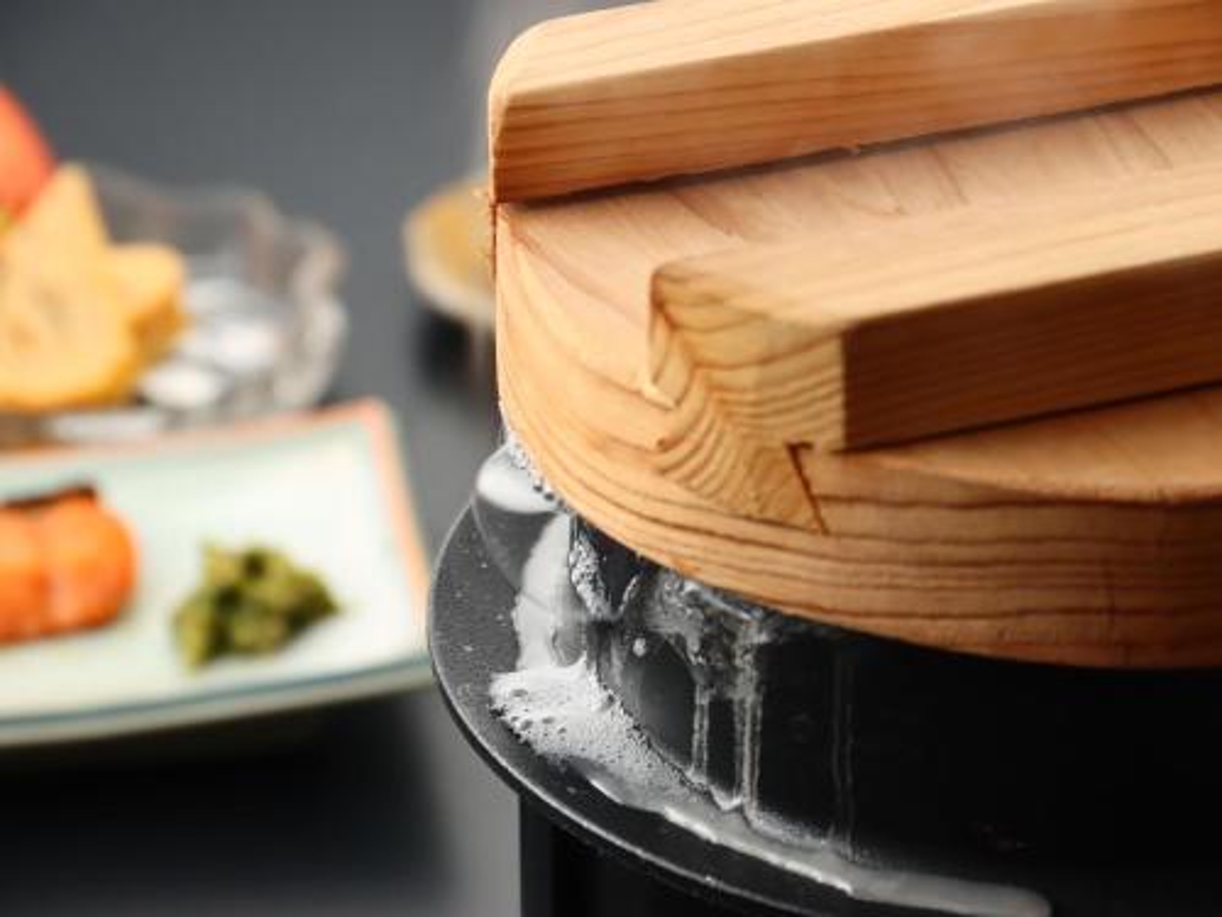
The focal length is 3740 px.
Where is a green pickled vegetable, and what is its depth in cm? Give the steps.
Location: (248, 605)
Edge pixels: (174, 629), (323, 583)
Apparent span = √((323 − 174)² + (629 − 583)²) = 156 px
True span ≈ 4.0 cm
Distance from the camera = focal length × true span / apparent span = 3740 × 4.0 / 156 = 95.9 cm
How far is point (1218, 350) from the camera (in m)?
0.526
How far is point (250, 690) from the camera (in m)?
0.910
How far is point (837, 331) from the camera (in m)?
0.516
